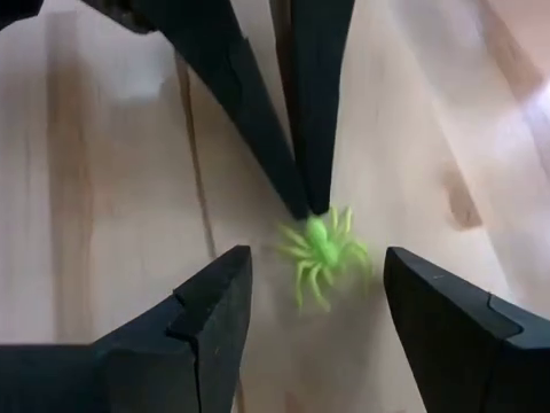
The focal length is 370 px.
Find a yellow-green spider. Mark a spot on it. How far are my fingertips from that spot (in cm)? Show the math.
Where the fingertips would meet: at (328, 267), depth ≈ 10.9 cm
Yellow-green spider: at (325, 248), depth ≈ 10.2 cm
Forward = object depth − fingertip depth = 10.2 − 10.9 = -0.7 cm
Right of the fingertips ≈ -0.1 cm
Down from the fingertips ≈ -0.6 cm
Distance = √(forward² + right² + down²) = √((-0.7)² + (-0.1)² + (-0.6)²) = 0.9 cm
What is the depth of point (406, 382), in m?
0.093
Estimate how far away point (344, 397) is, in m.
0.090
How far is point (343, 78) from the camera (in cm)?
12.1
